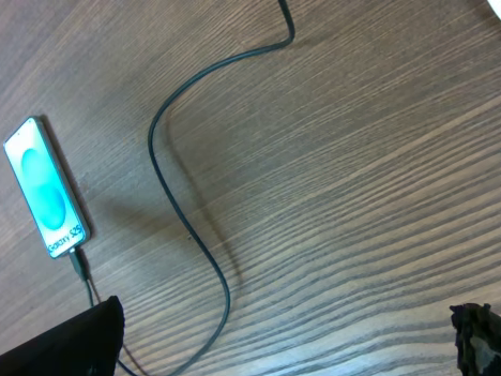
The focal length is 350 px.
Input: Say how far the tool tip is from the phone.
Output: Approximately 375 millimeters.
